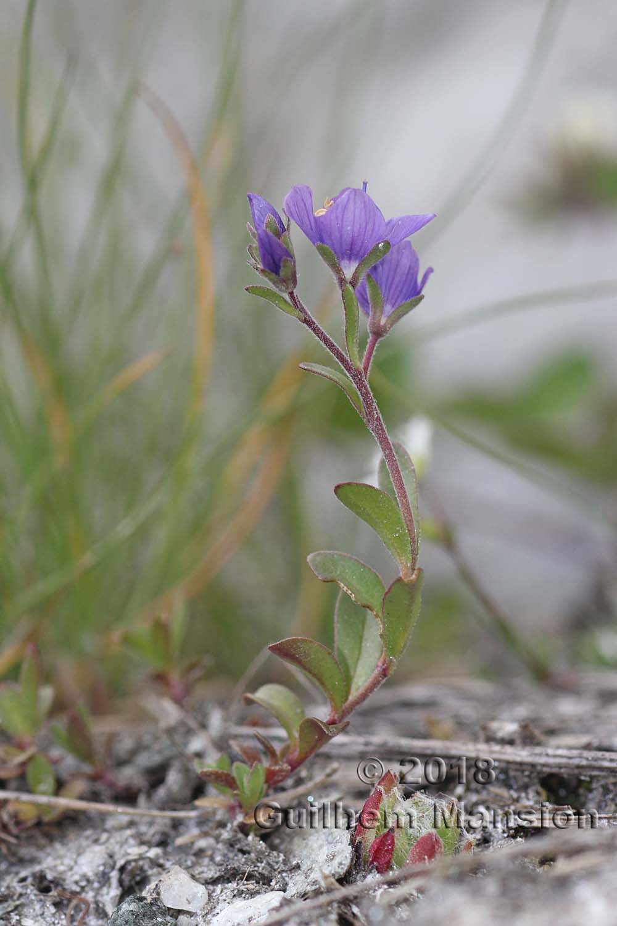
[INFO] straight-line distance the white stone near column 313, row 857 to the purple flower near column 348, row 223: 5.5cm.
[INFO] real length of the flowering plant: 5.5cm.
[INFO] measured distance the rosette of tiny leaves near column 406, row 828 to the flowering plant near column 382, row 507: 2.7cm.
